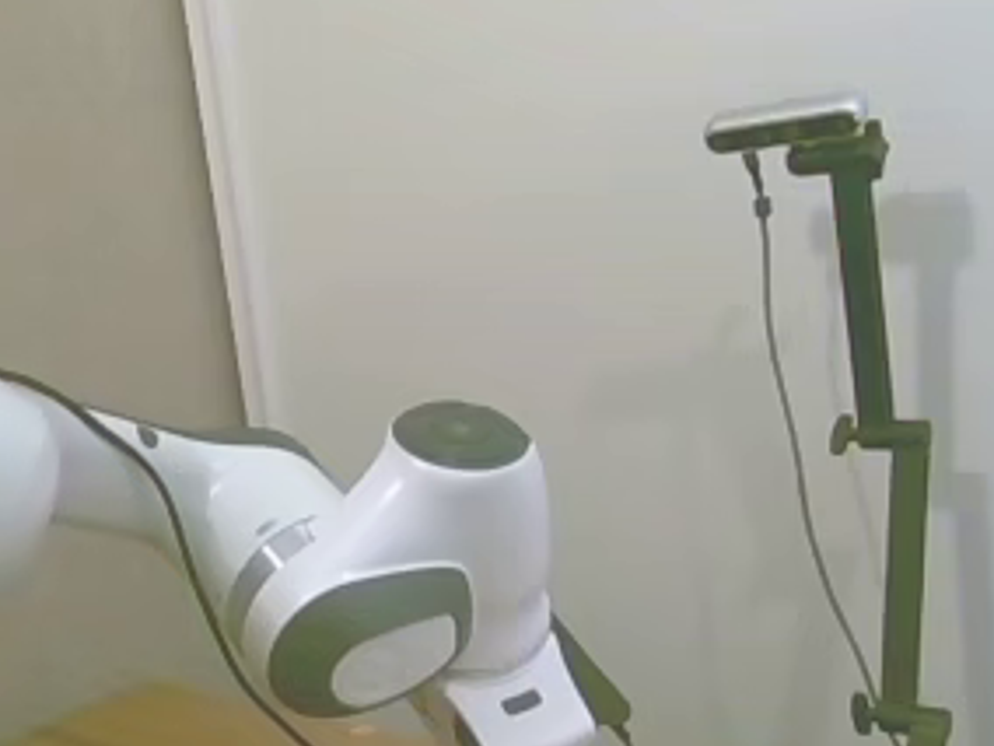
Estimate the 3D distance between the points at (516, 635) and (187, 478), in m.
0.192
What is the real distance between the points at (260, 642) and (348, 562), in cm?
5.8
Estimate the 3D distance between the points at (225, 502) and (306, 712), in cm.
11.8
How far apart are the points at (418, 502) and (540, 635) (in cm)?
12.8
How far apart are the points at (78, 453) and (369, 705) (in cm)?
18.6
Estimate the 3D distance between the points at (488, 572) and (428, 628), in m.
0.047
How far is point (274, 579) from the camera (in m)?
0.664
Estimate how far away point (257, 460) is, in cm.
73.0
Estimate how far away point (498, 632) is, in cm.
72.1
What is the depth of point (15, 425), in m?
0.527
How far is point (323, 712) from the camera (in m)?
0.672
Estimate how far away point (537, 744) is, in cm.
72.0
